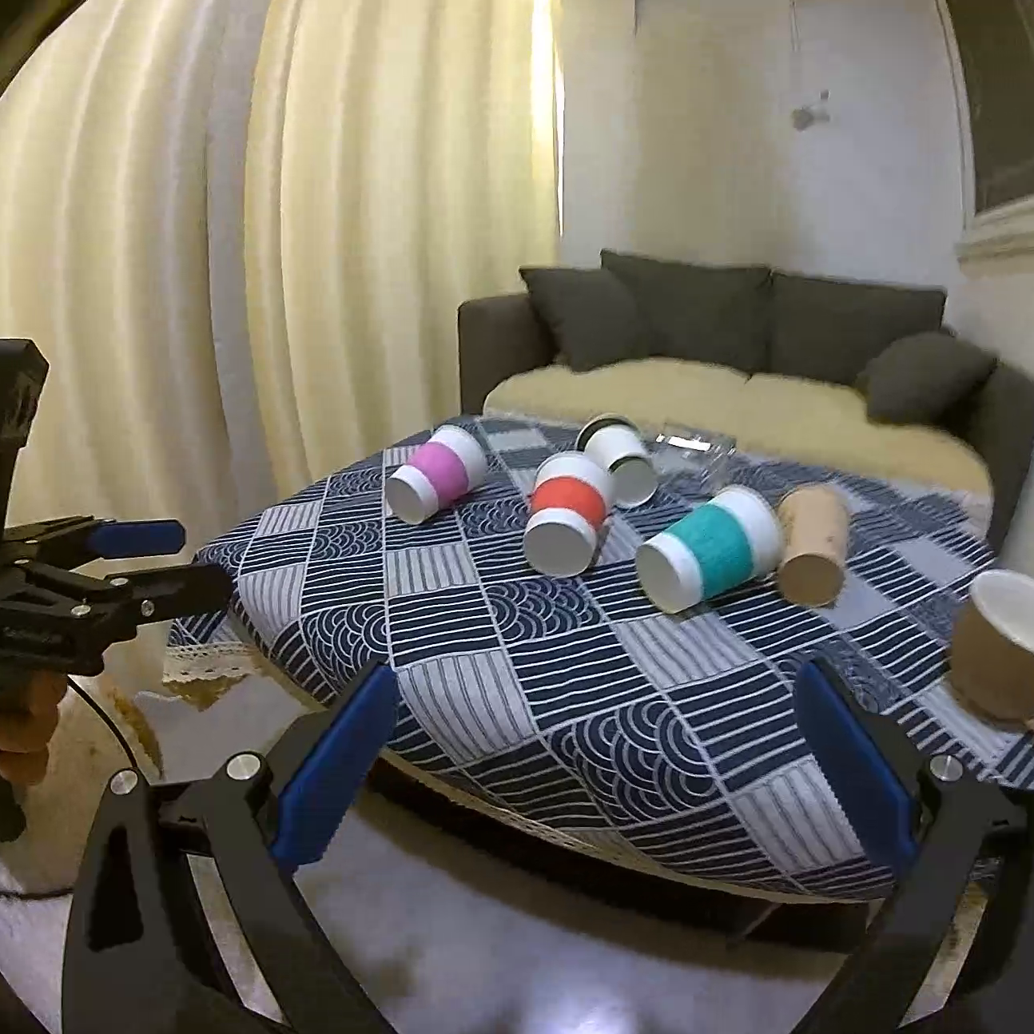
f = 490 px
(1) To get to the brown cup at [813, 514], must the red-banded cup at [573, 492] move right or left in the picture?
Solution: Right
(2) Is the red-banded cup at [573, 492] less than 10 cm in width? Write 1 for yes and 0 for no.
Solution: 1
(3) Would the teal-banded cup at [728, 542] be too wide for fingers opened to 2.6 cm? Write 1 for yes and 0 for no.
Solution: 1
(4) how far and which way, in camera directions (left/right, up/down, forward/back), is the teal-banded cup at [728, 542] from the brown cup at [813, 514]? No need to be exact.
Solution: Left by 8 cm, down by 2 cm, back by 3 cm
